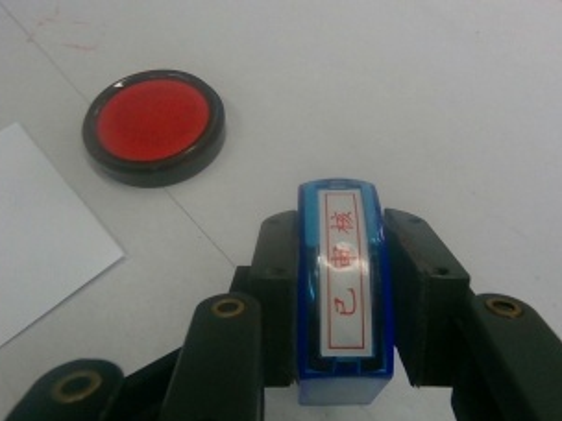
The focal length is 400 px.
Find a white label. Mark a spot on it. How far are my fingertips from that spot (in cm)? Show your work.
Where the fingertips would meet: at (336, 244), depth ≈ 11.2 cm
White label: at (344, 276), depth ≈ 8.7 cm
Ahead = object depth − fingertip depth = 8.7 − 11.2 = -2.5 cm
Right of the fingertips ≈ 0.0 cm
Down from the fingertips ≈ 0.5 cm
Straight-line distance = √(ahead² + right² + down²) = √((-2.5)² + 0.0² + 0.5²) = 2.5 cm
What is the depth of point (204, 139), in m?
0.193
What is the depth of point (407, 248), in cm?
8.3
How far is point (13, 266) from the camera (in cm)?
17.1
